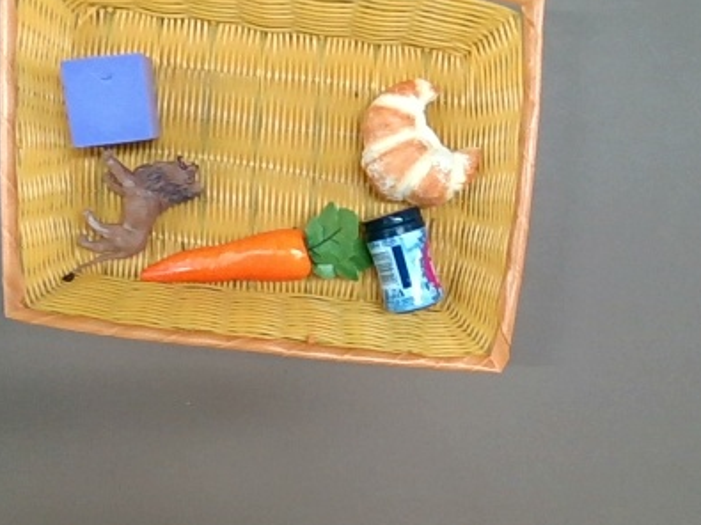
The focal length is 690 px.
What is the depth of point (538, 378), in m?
0.591
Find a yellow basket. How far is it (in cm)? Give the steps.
Position in the image: (272, 52)
Opposite edges: (0, 128), (531, 180)
Apparent size = sqrt((531 - 0)^2 + (180 - 128)^2) = 534 px
Real size ≈ 39.3 cm
Distance = focal length * real size / apparent size = 690 * 39.3 / 534 = 50.8 cm
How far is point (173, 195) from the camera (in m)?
0.549
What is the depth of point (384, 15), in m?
0.520
